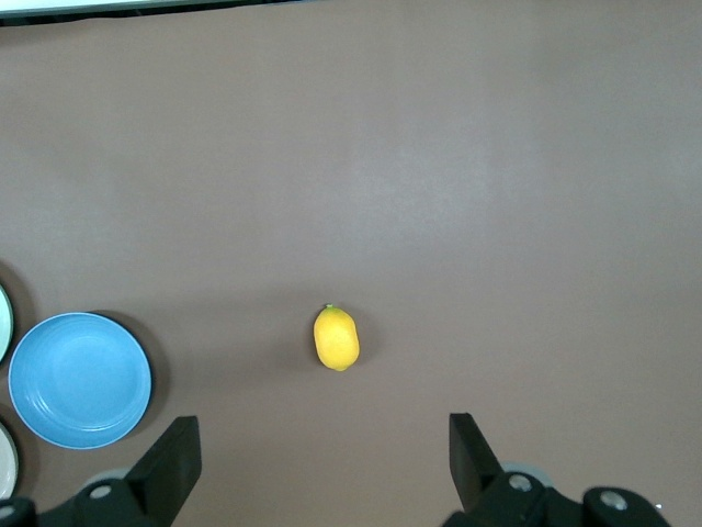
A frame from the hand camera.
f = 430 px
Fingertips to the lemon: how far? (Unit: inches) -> About 15.5 inches from the lemon.
